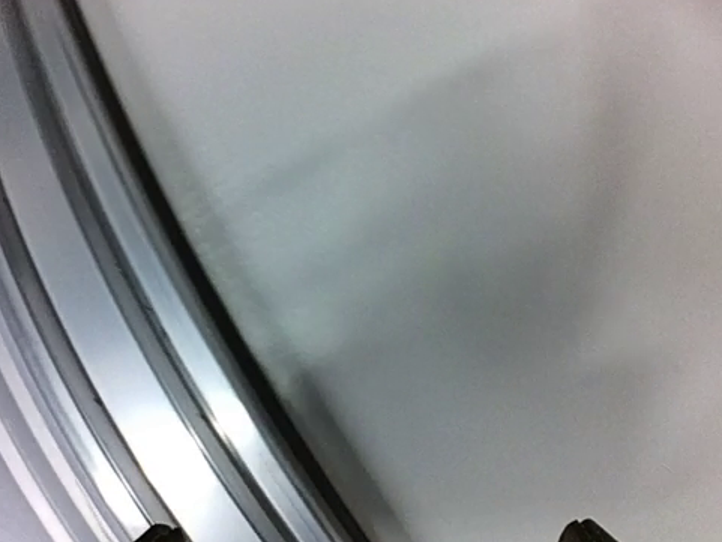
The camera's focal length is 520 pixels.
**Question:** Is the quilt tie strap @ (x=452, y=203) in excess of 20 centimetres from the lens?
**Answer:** I don't see any quilt tie strap in this image.

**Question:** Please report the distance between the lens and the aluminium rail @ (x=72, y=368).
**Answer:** 13.6 centimetres or so.

